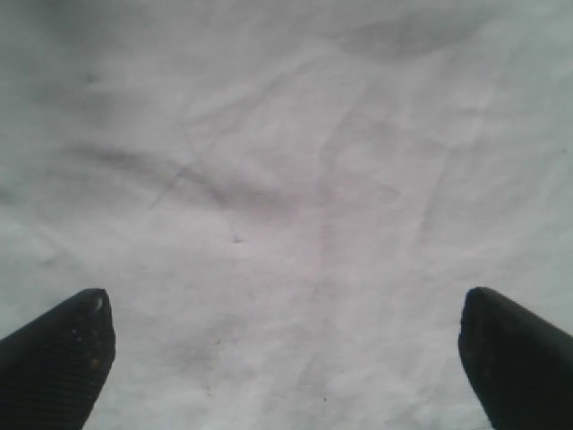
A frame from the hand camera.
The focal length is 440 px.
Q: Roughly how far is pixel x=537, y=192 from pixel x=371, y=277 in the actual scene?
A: About 70 mm, straight-line.
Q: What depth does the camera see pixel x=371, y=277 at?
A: About 168 mm.
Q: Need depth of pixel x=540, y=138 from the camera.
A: I'd say 163 mm.
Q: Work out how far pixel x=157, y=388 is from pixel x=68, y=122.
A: Around 103 mm.
